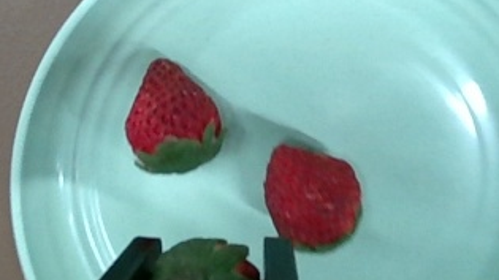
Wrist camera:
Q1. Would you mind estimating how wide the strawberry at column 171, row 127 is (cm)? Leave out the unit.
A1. 3.0

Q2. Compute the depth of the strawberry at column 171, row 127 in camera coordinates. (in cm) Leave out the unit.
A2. 18.7

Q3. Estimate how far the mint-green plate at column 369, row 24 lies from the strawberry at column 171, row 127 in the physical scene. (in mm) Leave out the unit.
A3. 74

